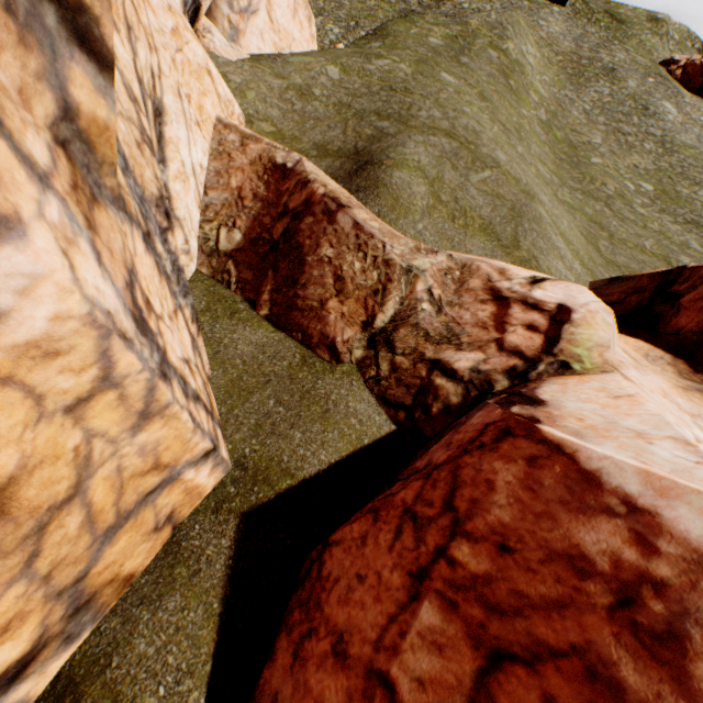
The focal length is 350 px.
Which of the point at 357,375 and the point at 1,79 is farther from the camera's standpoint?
the point at 357,375

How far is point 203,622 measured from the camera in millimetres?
4598

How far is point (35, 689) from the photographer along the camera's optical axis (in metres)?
4.12

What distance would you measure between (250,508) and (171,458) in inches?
62.3

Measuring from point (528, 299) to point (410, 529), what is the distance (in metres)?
5.52

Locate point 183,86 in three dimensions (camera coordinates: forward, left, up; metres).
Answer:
(9.58, 4.56, 7.23)

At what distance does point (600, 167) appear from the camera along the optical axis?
22844mm

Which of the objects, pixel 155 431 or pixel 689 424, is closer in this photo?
pixel 155 431

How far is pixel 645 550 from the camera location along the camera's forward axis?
9.64 ft

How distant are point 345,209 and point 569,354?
5.85 meters

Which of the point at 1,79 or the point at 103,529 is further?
the point at 103,529

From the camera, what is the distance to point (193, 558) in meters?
5.20

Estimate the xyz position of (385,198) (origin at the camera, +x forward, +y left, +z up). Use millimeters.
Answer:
(10742, -1024, 4683)

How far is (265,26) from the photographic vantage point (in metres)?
19.2

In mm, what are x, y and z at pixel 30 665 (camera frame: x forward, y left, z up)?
(3898, 3563, -3478)

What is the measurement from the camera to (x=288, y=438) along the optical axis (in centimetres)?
661

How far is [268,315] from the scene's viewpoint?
8.59m

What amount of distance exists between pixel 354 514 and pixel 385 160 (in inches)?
449

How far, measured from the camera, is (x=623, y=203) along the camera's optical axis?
789 inches

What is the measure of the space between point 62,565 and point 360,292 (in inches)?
258

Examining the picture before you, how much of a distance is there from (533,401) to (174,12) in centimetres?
1329

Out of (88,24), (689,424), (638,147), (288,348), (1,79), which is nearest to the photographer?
(1,79)

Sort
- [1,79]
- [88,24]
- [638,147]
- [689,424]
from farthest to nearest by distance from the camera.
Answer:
[638,147]
[689,424]
[88,24]
[1,79]
